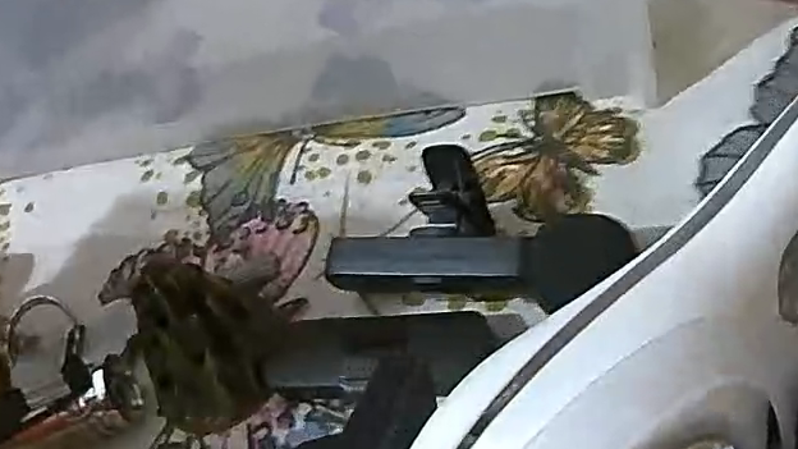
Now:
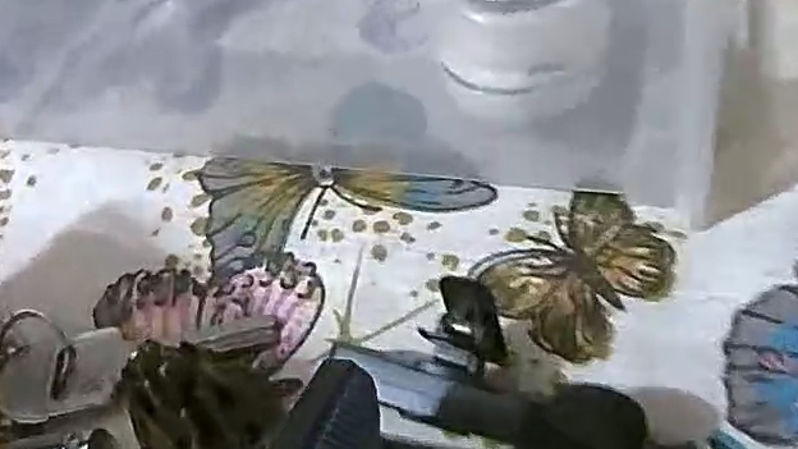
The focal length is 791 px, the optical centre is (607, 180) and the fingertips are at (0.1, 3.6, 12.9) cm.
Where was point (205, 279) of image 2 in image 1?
[204, 241]
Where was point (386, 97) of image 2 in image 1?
[353, 65]
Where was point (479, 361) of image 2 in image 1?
[468, 219]
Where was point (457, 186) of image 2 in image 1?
[427, 114]
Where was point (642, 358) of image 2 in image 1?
[622, 210]
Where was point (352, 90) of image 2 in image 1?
[320, 68]
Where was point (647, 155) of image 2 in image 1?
[596, 58]
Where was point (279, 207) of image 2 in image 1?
[266, 165]
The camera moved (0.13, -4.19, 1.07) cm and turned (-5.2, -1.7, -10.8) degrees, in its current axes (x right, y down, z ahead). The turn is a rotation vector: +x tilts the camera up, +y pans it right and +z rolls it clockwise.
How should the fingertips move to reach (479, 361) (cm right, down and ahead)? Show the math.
Same point in image 1: (468, 219)
Lens distortion: small
Corrected for the turn = (468, 219) rotated by (5.2, 1.7, 10.8) degrees = (494, 123)
Parallax in y = 123 - 361 = -238 px
Pixels from centre = 123 - 180 = -57 px
Depth = (focal length · move down - pixels from centre · move ahead) / parallax = (791 · (-4.19) - (-57) · 1.07) / (-238) = (-3314.29 - (-60.99)) / (-238) = -3253.3 / (-238) = 13.7 cm
Right of the camera = (x - centre x) · depth / focal length = (479 - 607) · 13.7 / 791 = -2.2 cm
Down from the camera = (y - centre y) · depth / focal length = (361 - 180) · 13.7 / 791 = 3.1 cm
Offset = (right, down, depth) - fingertips = (-2.2, 3.1, 13.7) - (0.1, 3.6, 12.9) = (-2.3, -0.5, 0.8) cm
If I closed now, would that point be between the fingertips? maybe
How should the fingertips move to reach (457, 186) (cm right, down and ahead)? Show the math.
Same point in image 1: (427, 114)
Lens distortion: small
Corrected for the turn = (427, 114) rotated by (5.2, 1.7, 10.8) degrees = (472, 11)
Parallax in y = 11 - 186 = -175 px
Pixels from centre = 11 - 180 = -169 px
Depth = (focal length · move down - pixels from centre · move ahead) / parallax = (791 · (-4.19) - (-169) · 1.07) / (-175) = (-3314.29 - (-180.83)) / (-175) = -3133.46 / (-175) = 17.9 cm
Right of the camera = (x - centre x) · depth / focal length = (457 - 607) · 17.9 / 791 = -3.4 cm
Down from the camera = (y - centre y) · depth / focal length = (186 - 180) · 17.9 / 791 = 0.1 cm
Offset = (right, down, depth) - fingertips = (-3.4, 0.1, 17.9) - (0.1, 3.6, 12.9) = (-3.5, -3.5, 5.0) cm
If I closed now, would that point be between the fingertips? no
